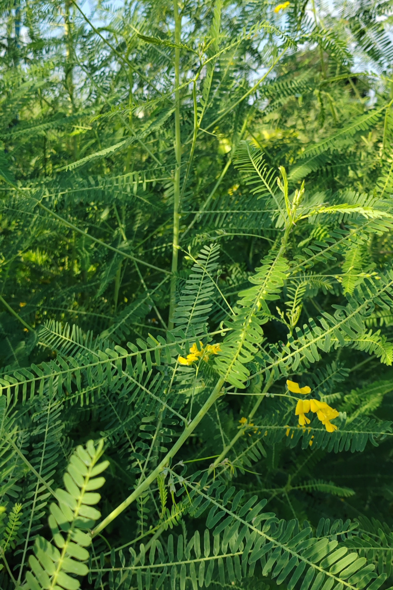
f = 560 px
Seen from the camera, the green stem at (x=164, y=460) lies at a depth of 0.329 m.
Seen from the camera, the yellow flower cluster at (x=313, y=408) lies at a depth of 0.335 m.
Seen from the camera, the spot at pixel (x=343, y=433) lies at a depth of 0.400 m.
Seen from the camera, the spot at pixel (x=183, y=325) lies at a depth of 0.387 m.
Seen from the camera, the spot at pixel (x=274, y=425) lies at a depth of 0.427 m.
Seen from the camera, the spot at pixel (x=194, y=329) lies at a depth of 0.373 m.
